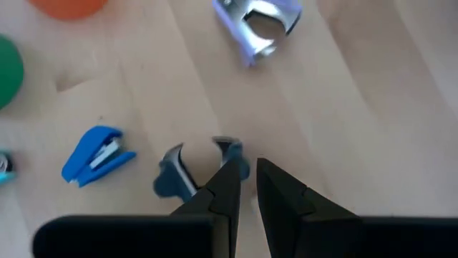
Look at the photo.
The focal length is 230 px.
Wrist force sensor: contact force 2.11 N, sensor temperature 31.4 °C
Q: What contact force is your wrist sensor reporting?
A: 2.11 N
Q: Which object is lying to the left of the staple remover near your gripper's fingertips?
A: A small blue stapler is lying to the left of the staple remover.
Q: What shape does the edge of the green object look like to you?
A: Rounded, like a circle
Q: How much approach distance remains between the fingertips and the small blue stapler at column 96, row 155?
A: About 3.0 centimeters, forward only.
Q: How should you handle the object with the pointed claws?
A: Grip it gently by its sides and keep its pointed claws away from people's hands.
